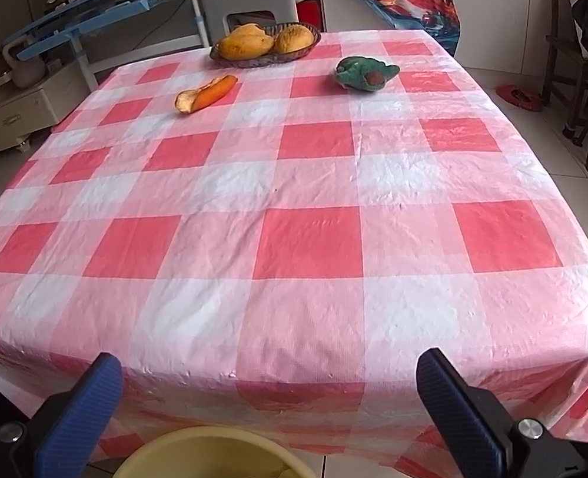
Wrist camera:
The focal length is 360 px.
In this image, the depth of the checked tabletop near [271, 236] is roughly 0.204 metres.
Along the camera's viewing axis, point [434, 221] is 0.194 metres out.
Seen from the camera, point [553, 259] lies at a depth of 0.161 metres.
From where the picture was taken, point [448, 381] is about 0.090 metres away.
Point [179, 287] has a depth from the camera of 0.185 metres.
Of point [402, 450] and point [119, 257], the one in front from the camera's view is point [119, 257].
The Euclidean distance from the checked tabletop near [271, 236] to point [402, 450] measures 0.235 metres.
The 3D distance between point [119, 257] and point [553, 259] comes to 0.256 metres.
